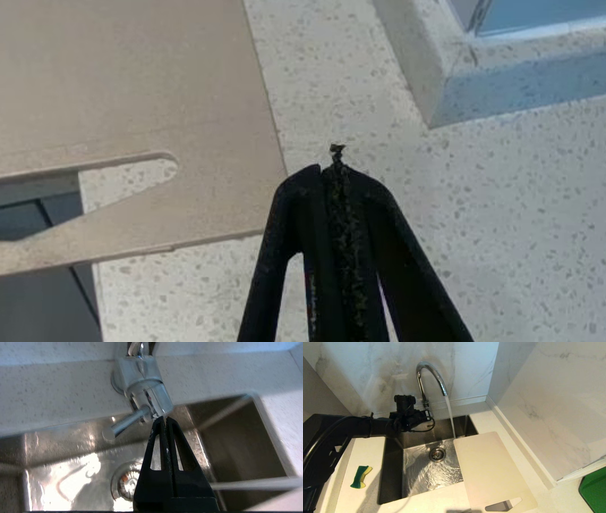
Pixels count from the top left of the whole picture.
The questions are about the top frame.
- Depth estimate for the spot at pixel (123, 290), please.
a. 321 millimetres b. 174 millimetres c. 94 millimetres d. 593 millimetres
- a
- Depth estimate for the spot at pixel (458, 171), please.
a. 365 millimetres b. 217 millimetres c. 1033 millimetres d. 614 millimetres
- a
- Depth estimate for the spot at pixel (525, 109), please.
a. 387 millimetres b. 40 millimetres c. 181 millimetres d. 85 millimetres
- a
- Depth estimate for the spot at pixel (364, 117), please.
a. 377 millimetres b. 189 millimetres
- a
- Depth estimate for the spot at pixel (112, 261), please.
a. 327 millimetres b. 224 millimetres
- a
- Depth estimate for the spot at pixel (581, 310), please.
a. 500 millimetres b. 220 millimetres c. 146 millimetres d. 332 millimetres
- d
